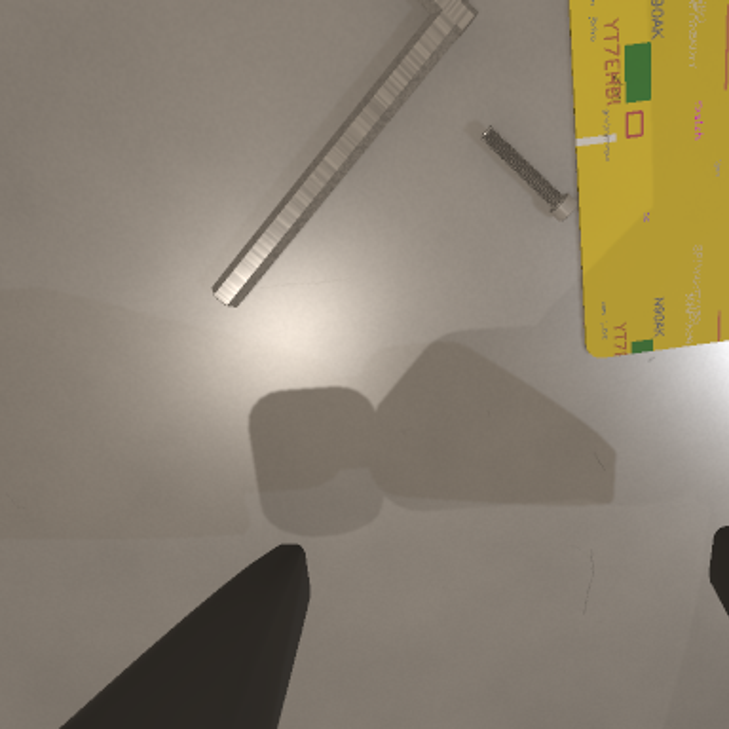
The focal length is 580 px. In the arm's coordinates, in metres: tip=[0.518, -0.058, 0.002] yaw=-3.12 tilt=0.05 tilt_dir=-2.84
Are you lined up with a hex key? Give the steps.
Hex key: pixel (346, 147)
Where the gripper would land: (495, 508)
Offset right in the image ≈ -0.025 m
Offset up in the image ≈ 0.077 m
Image right, in the arm's axes = (cos(yaw), sin(yaw)) = (cos(-3.12), sin(-3.12)) = (-1.000, -0.022)
Image up, in the arm's axes = (-sin(yaw), cos(yaw)) = (0.022, -1.000)
Move = offset right * image right + offset up * image up = -0.025 * (-1.000, -0.022) + 0.077 * (0.022, -1.000) = (0.027, -0.076) m
Goal = tip + move = (0.518, -0.058) + (0.027, -0.076) = (0.545, -0.134) m
Distance to move = sqrt(0.027^2 + (-0.076)^2) = 0.081 m
Lined up (within 0.02 m)? 0.081 >= 0.02, so no
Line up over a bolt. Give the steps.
Bolt: pixel (532, 175)
Where the gripper would land: (495, 508)
Offset right in the image ≈ 0.007 m
Offset up in the image ≈ 0.070 m
Image right, in the arm's axes = (cos(yaw), sin(yaw)) = (cos(-3.12), sin(-3.12)) = (-1.000, -0.022)
Image up, in the arm's axes = (-sin(yaw), cos(yaw)) = (0.022, -1.000)
Move = offset right * image right + offset up * image up = 0.007 * (-1.000, -0.022) + 0.070 * (0.022, -1.000) = (-0.005, -0.070) m
Goal = tip + move = (0.518, -0.058) + (-0.005, -0.070) = (0.513, -0.128) m
Distance to move = sqrt((-0.005)^2 + (-0.070)^2) = 0.070 m
Already lined up (within 0.02 m)? 0.070 >= 0.02, so no
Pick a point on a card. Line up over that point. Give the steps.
Card: pixel (718, 166)
Where the gripper would land: (495, 508)
Offset right in the image ≈ 0.042 m
Offset up in the image ≈ 0.070 m
Image right, in the arm's axes = (cos(yaw), sin(yaw)) = (cos(-3.12), sin(-3.12)) = (-1.000, -0.022)
Image up, in the arm's axes = (-sin(yaw), cos(yaw)) = (0.022, -1.000)
Move = offset right * image right + offset up * image up = 0.042 * (-1.000, -0.022) + 0.070 * (0.022, -1.000) = (-0.040, -0.071) m
Goal = tip + move = (0.518, -0.058) + (-0.040, -0.071) = (0.478, -0.129) m
Distance to move = sqrt((-0.040)^2 + (-0.071)^2) = 0.081 m
Already lined up (within 0.02 m)? 0.081 >= 0.02, so no
